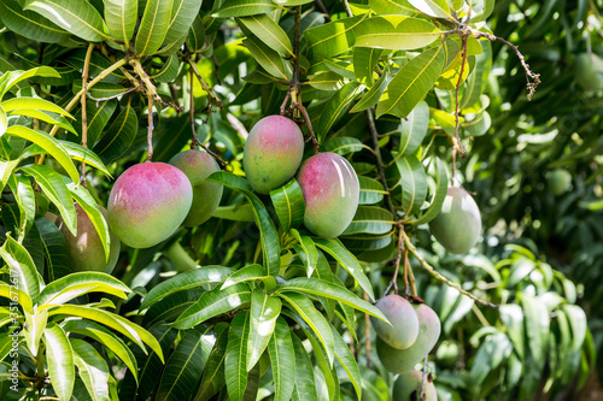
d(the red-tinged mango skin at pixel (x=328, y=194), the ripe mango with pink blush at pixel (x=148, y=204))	230 millimetres
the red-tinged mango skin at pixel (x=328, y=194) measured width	72 millimetres
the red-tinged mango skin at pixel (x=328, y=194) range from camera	1133 millimetres
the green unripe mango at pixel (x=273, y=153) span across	76 millimetres
